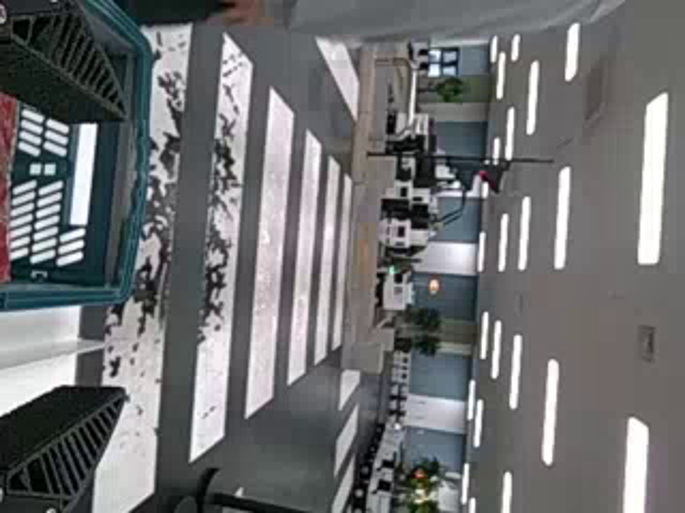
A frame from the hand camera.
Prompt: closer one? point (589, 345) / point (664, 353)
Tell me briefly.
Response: Point (664, 353), I think.

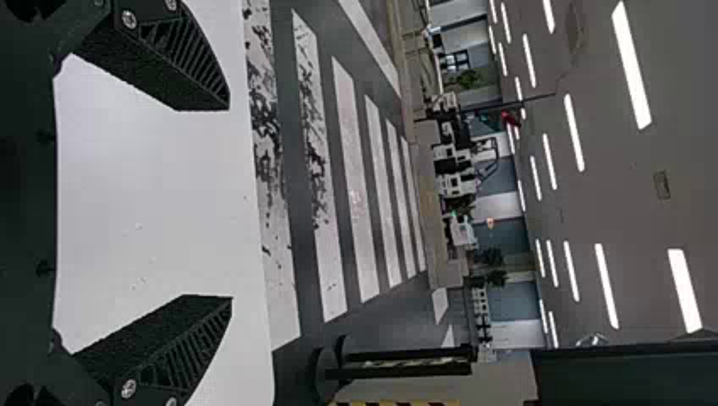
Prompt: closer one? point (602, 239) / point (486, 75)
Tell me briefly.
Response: Point (602, 239), I think.

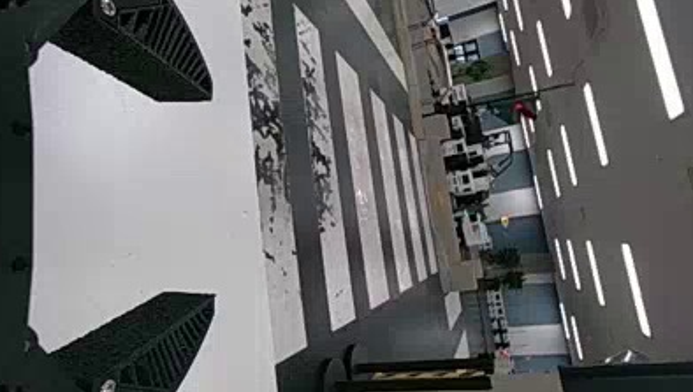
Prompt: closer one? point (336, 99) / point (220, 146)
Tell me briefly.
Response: Point (220, 146), I think.

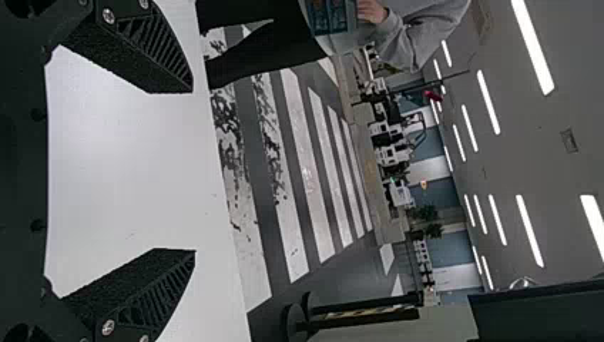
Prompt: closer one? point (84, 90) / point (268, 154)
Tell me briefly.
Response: Point (84, 90), I think.

